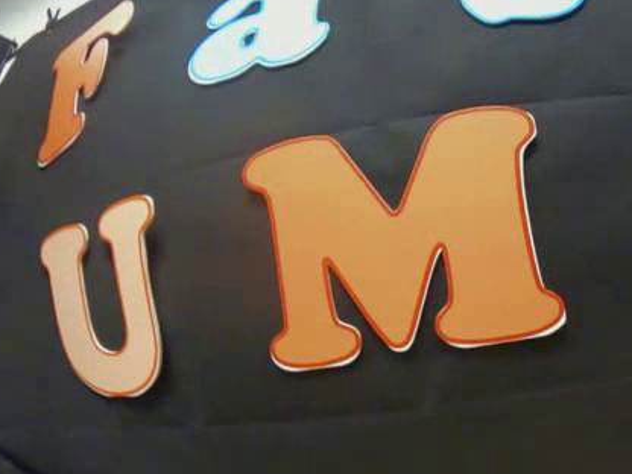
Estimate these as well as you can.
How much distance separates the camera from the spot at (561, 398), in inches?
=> 18.9 in
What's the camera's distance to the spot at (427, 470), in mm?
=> 513 mm
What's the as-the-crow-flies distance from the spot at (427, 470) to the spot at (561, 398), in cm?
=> 19.3 cm
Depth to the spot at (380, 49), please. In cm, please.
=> 58.2 cm
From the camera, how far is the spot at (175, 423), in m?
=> 0.608 m
